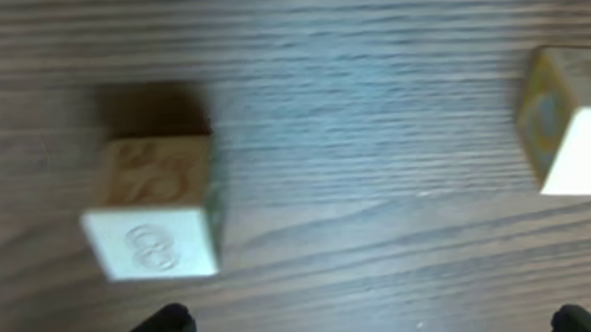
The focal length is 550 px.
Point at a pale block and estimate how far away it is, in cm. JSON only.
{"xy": [154, 218], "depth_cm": 14.4}
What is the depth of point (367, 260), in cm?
21.0
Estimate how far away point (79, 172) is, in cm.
17.0
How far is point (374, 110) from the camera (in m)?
0.163
